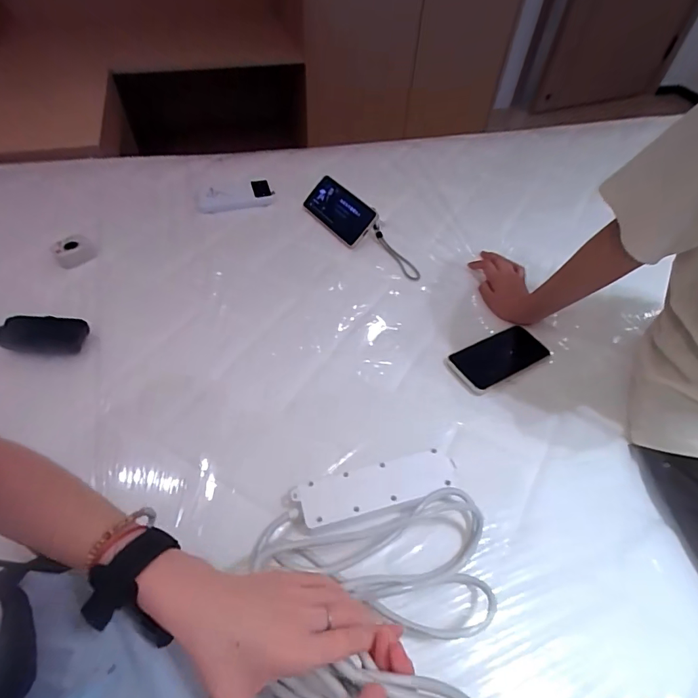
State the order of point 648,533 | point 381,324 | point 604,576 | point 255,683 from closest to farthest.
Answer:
point 255,683 < point 604,576 < point 648,533 < point 381,324

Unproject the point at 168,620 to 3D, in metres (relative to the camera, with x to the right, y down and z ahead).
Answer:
(-0.121, 0.183, 0.286)

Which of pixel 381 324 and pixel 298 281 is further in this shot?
pixel 298 281

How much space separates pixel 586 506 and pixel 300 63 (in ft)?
6.94

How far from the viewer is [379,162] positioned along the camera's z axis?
3.365 feet

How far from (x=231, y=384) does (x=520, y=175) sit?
81.7cm

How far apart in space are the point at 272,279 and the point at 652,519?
66.2 centimetres

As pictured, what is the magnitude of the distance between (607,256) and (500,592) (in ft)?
1.45

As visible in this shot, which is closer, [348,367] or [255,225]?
[348,367]

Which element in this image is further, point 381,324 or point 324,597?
point 381,324

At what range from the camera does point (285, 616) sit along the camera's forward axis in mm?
299

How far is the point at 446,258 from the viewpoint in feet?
2.67

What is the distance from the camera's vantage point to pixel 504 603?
17.13 inches

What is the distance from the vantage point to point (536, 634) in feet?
1.38

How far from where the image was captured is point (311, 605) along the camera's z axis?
12.51 inches

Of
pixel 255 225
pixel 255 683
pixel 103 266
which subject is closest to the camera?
pixel 255 683

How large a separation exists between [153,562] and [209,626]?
2.31 inches

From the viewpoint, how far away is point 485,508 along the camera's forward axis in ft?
1.61

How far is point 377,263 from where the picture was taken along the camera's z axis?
2.558 feet

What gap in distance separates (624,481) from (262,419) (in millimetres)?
468

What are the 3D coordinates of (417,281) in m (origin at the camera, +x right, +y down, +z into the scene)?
(0.120, -0.119, 0.749)

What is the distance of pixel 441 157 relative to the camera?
1062mm

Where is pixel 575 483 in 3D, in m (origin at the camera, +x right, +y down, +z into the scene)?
(0.277, 0.164, 0.521)
